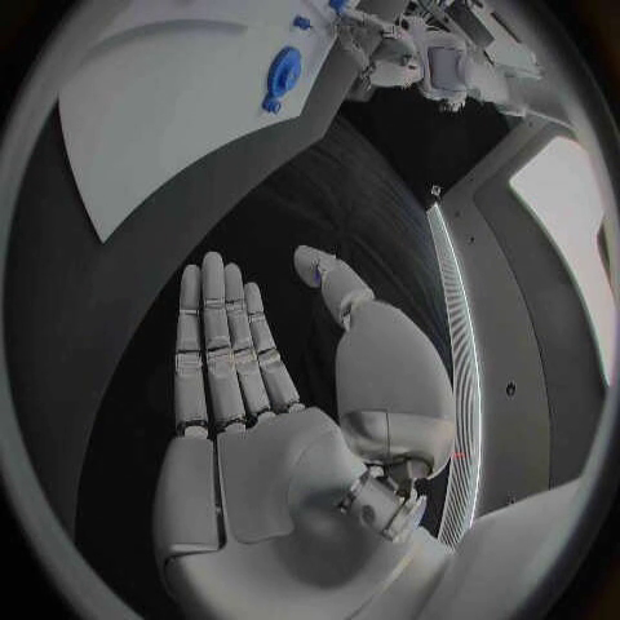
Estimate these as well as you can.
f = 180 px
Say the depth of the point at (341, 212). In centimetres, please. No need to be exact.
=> 101 cm
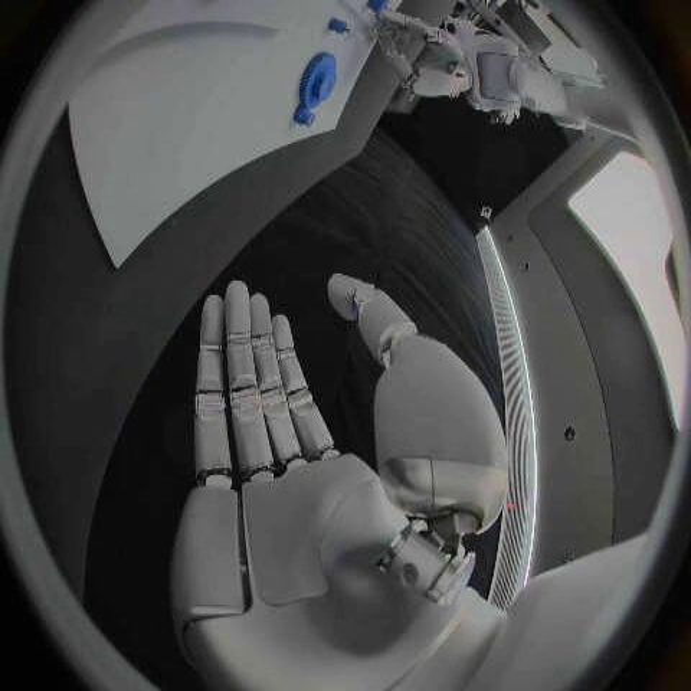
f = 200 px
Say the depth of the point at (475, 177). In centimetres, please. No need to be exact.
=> 201 cm
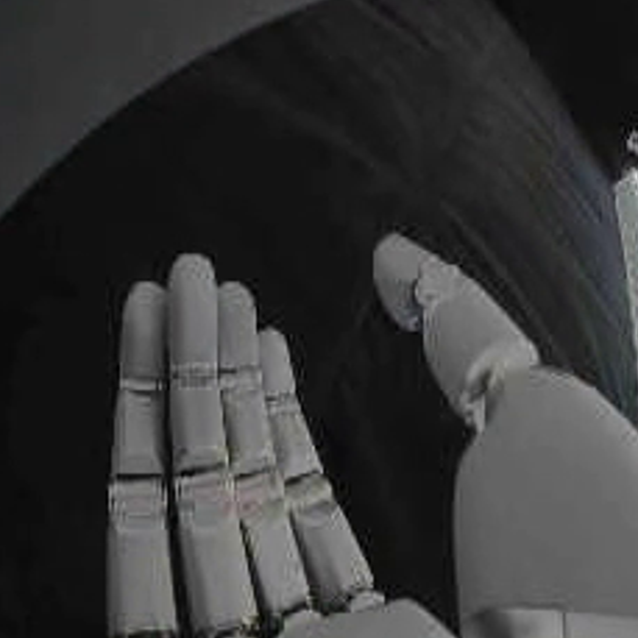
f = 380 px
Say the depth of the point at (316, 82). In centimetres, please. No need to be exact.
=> 89 cm
